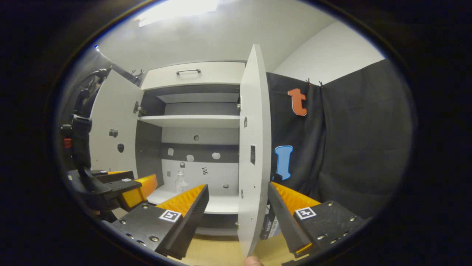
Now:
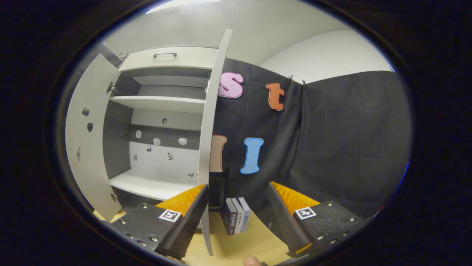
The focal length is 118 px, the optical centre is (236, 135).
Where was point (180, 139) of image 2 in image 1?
[213, 154]
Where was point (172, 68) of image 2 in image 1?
[199, 85]
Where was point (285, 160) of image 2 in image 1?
[315, 164]
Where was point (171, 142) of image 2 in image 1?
[205, 157]
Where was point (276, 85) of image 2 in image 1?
[297, 91]
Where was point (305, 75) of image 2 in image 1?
[321, 76]
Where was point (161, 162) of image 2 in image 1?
[195, 176]
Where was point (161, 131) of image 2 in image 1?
[193, 148]
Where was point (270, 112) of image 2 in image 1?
[295, 118]
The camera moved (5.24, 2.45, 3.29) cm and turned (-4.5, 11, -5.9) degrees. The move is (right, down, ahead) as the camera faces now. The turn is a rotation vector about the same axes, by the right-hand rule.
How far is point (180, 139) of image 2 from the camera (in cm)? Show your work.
Match in image 1: (213, 154)
Lens distortion: small
Corrected for the turn = (213, 154) rotated by (4.5, -11, 5.9) degrees = (187, 142)
Parallax in x = 187 - 180 = 7 px, too small to triangulate
Depth ≈ 64.8 cm
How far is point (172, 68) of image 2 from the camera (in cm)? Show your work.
Match in image 1: (199, 85)
Lens distortion: too large to triangulate
Depth ≈ 37.2 cm
